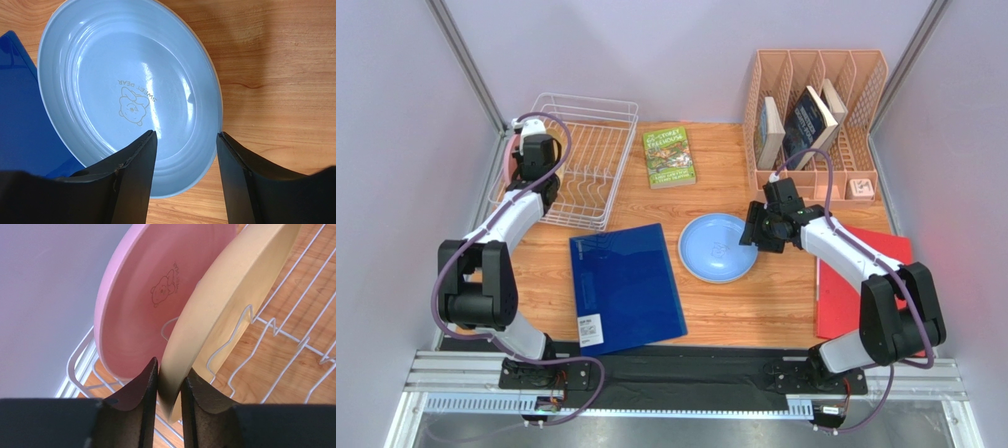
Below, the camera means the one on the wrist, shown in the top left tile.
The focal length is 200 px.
Laterally, the blue folder @ (13, 116) lies away from the gripper tips by 26.2 cm left.
The axial distance from the jaws to the blue folder @ (13, 116) is 10.2 cm.
